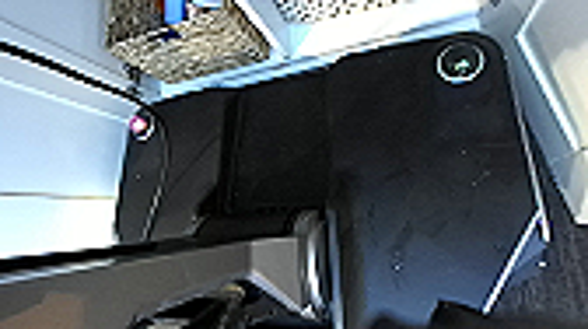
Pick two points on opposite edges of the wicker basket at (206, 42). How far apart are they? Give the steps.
True span ≈ 35.6 cm
Edges: (106, 42), (264, 42)
Span in pixels = 264 - 106 = 158 px
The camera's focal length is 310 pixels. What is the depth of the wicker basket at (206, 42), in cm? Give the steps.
Depth = focal length * true span / span in pixels = 310 * 35.6 / 158 = 69.8 cm
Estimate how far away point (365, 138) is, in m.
0.429
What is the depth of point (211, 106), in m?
0.559
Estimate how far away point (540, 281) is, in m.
0.570
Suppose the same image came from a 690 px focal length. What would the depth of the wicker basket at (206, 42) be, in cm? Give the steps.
Depth = focal length * true span / span in pixels = 690 * 35.6 / 158 = 155.5 cm
